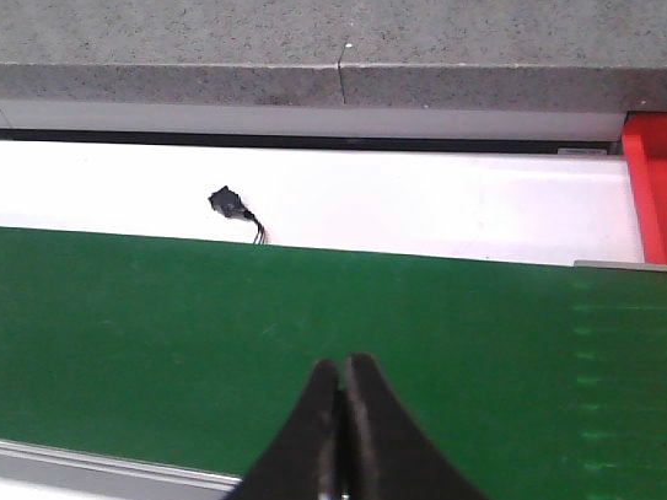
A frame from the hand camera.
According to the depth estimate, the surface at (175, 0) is 57 centimetres from the camera.
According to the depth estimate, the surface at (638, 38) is 44 centimetres from the camera.
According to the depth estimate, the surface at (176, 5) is 56 centimetres from the camera.
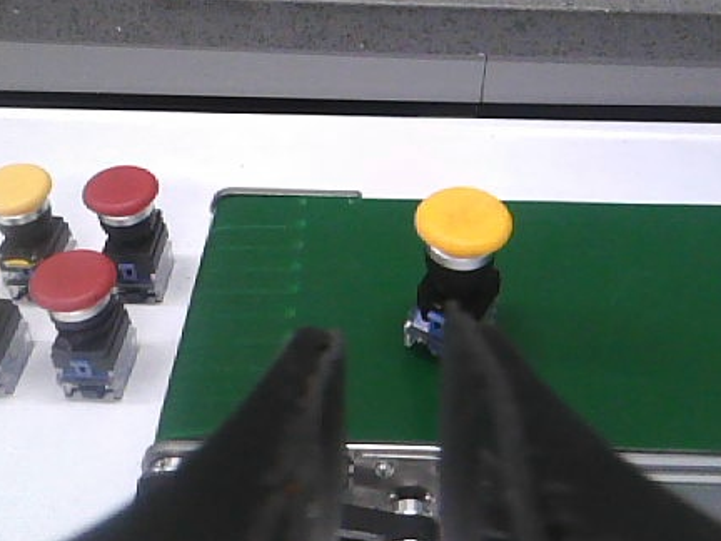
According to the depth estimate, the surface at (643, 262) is 40 centimetres from the camera.
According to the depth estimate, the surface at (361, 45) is 56 centimetres from the camera.
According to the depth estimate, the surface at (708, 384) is 36 centimetres from the camera.
